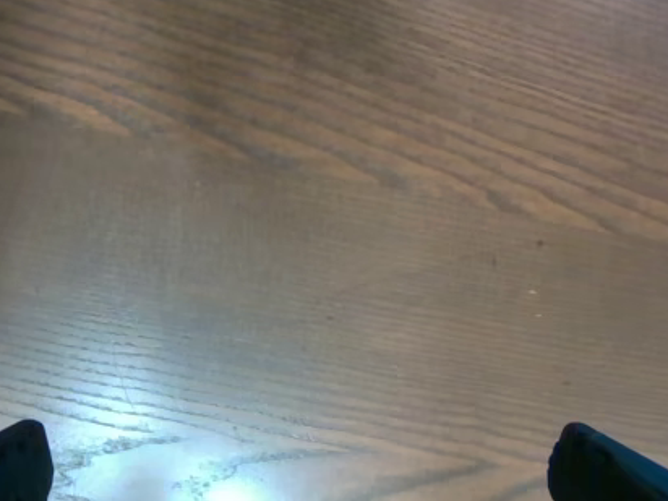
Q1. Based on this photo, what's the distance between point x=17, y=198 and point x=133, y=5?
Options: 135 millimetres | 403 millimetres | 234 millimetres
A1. 135 millimetres

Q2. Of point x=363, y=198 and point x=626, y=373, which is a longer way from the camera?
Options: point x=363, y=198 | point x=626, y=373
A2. point x=626, y=373

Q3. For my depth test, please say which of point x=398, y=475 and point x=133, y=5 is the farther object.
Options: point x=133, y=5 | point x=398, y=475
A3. point x=398, y=475

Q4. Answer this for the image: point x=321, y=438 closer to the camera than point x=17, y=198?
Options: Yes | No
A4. No

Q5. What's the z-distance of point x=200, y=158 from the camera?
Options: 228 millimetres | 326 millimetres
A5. 326 millimetres

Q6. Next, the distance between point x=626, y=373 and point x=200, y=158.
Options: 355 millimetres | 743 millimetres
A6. 355 millimetres

